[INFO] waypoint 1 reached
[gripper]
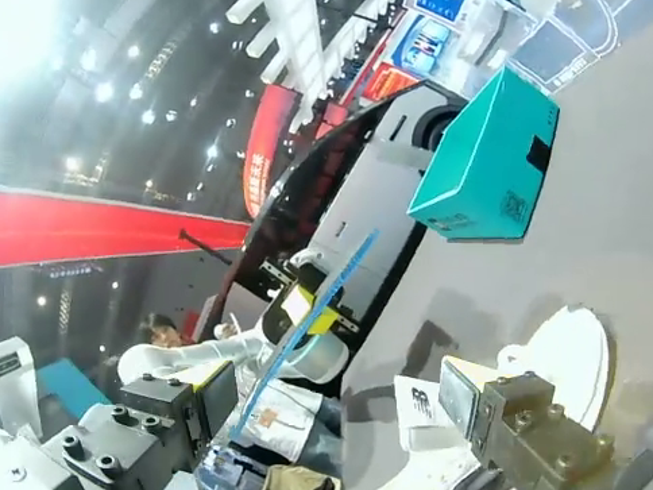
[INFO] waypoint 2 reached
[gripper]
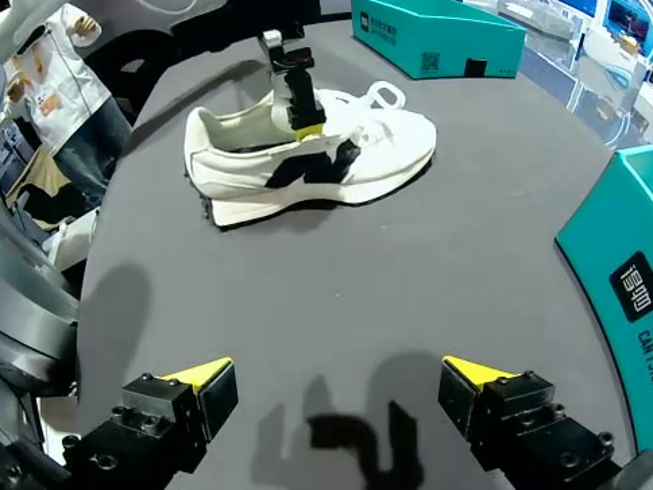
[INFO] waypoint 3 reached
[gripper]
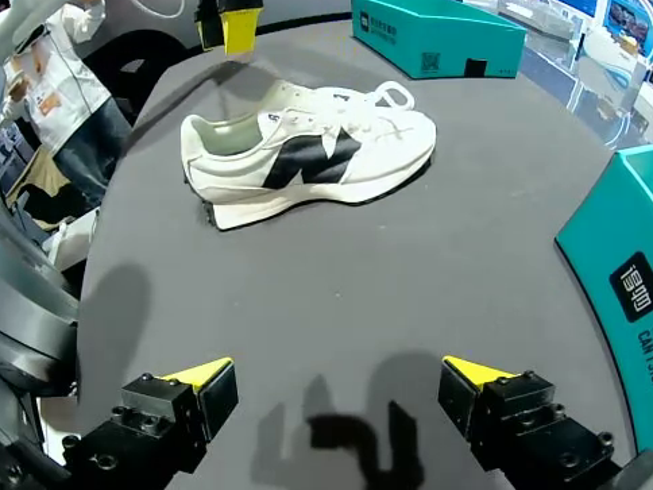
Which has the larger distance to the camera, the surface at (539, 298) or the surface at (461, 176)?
the surface at (461, 176)
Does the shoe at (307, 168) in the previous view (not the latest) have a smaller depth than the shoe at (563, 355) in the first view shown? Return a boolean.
false
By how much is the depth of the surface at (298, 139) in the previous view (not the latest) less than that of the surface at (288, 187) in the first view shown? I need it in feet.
8.2 feet
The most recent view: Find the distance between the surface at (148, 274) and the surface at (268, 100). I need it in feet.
approx. 0.8 feet
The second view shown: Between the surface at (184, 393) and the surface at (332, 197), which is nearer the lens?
the surface at (184, 393)
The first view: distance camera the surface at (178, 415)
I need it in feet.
approx. 0.2 feet
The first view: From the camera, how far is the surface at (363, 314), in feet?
approx. 8.8 feet
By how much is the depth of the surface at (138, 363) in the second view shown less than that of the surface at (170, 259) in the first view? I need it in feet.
17.9 feet
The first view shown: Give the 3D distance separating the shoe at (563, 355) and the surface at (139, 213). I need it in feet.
approx. 20.0 feet
